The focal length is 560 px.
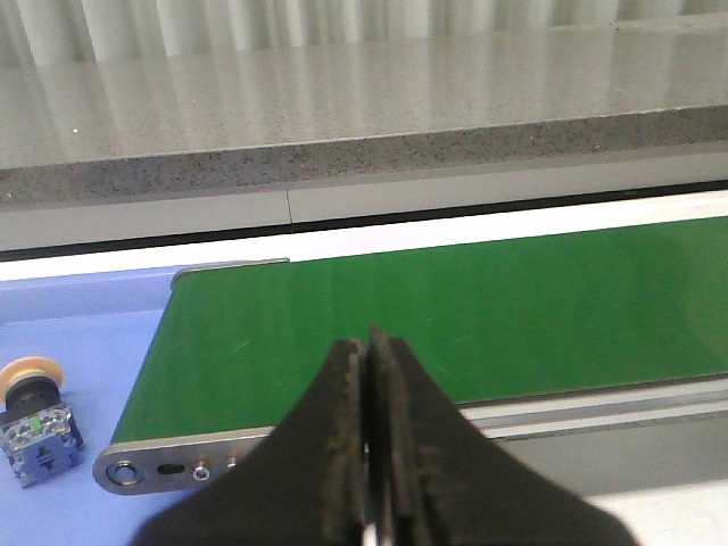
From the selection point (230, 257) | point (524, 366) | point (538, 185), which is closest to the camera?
point (524, 366)

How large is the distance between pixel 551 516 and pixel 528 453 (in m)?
0.234

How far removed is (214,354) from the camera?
0.304m

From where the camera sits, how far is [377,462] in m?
0.105

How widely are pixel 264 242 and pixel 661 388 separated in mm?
391

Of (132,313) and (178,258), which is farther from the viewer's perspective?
(178,258)

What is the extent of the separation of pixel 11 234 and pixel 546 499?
62.1 centimetres

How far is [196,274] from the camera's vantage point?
375mm

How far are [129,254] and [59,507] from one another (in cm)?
29.8

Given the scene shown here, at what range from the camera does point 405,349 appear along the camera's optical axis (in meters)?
0.110

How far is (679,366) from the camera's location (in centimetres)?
26.7

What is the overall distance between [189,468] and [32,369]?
6.70 inches

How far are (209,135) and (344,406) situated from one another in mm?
521

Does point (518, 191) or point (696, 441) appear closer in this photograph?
point (696, 441)

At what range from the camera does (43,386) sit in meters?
0.346

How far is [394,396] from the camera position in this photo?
91mm

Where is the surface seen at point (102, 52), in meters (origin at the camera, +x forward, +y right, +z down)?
(0.967, -0.450, -0.335)

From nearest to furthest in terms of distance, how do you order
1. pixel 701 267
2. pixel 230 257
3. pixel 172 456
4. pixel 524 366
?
1. pixel 172 456
2. pixel 524 366
3. pixel 701 267
4. pixel 230 257

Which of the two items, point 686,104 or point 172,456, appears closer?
point 172,456

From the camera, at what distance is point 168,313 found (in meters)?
0.343

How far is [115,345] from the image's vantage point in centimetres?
42.4

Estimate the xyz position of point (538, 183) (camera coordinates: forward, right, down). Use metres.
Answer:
(0.586, 0.182, -0.067)

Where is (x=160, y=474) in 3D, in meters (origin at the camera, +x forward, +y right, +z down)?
(0.254, -0.092, 0.102)
